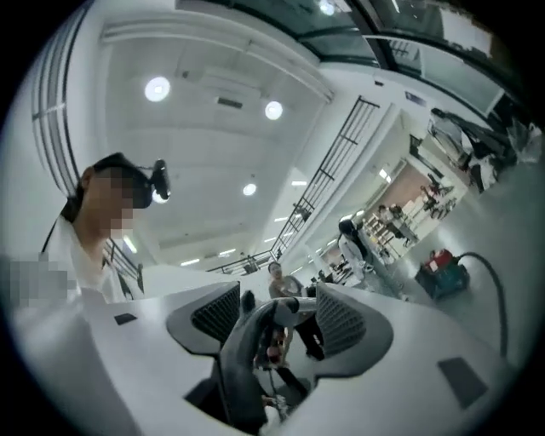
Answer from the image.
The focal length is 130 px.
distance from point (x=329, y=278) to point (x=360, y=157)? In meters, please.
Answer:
3.193 m
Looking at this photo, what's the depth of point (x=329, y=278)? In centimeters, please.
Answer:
251.5 cm
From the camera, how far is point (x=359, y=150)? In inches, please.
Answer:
111.6 in
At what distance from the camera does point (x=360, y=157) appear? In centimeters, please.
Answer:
291.7 cm
